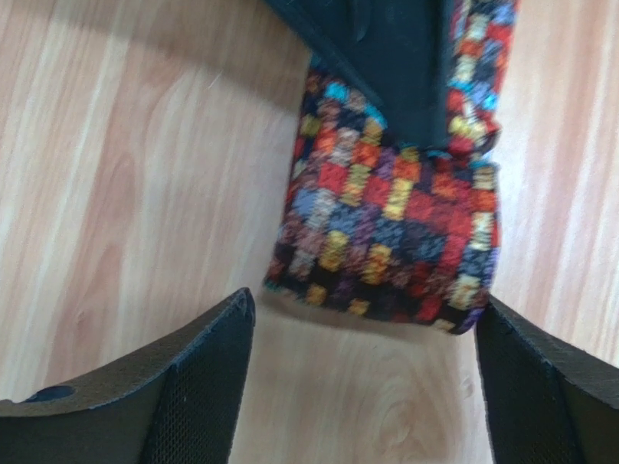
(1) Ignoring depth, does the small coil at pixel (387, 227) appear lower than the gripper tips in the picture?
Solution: No.
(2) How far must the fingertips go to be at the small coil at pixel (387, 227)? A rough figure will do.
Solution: Estimated at 3 cm.
